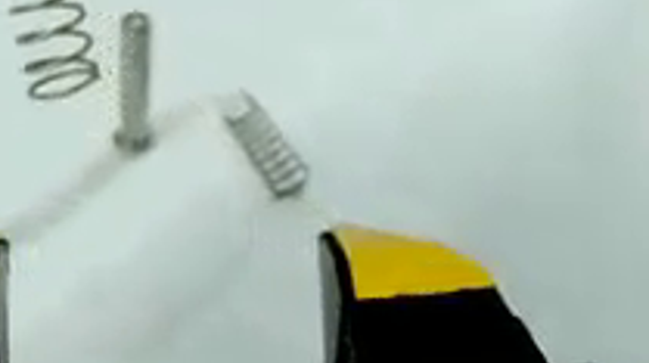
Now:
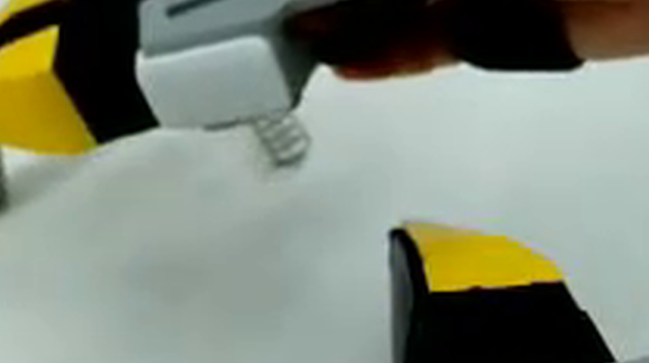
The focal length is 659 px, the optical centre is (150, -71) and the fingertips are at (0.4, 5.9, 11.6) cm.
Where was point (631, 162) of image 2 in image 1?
[628, 168]
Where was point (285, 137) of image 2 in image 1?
[282, 169]
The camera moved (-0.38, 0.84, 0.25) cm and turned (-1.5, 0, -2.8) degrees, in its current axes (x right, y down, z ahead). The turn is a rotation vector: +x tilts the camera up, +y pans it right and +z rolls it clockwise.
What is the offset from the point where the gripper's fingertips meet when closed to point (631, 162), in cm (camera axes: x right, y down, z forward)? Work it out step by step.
Match in image 1: (628, 168)
Lens distortion: too large to triangulate
Depth by eye: about 22.2 cm
Right of the camera: about 21.5 cm
Down from the camera: about 10.4 cm
Offset = (right, down, depth) - fingertips = (21.5, 10.4, 22.2) - (0.4, 5.9, 11.6) = (21.1, 4.5, 10.6) cm
Between the fingers? no
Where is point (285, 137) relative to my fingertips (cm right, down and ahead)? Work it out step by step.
Match in image 1: (282, 169)
Lens distortion: too large to triangulate
Depth by eye: about 23.4 cm
Right of the camera: about 5.0 cm
Down from the camera: about 7.8 cm
Offset = (right, down, depth) - fingertips = (5.0, 7.8, 23.4) - (0.4, 5.9, 11.6) = (4.6, 1.9, 11.8) cm
Between the fingers? no
